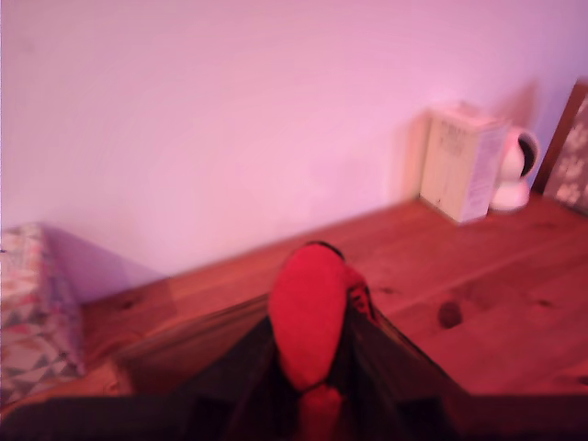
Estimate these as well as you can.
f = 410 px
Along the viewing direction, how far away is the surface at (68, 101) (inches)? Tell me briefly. The surface at (68, 101) sits 15.3 in from the camera.
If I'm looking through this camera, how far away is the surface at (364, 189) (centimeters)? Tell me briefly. The depth of the surface at (364, 189) is 60.8 cm.
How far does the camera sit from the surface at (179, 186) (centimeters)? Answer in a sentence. From where the picture was taken, the surface at (179, 186) is about 48.0 cm away.
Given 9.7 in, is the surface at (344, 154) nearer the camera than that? nope
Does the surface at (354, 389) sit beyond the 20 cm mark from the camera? nope
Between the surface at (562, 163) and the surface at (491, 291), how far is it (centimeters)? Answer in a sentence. The vector from the surface at (491, 291) to the surface at (562, 163) has a length of 28.7 cm.
